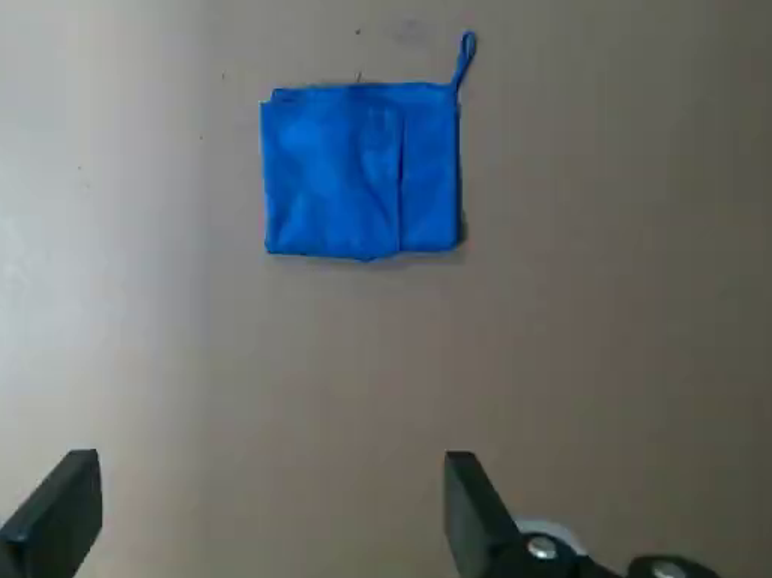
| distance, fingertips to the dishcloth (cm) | 37.4 |
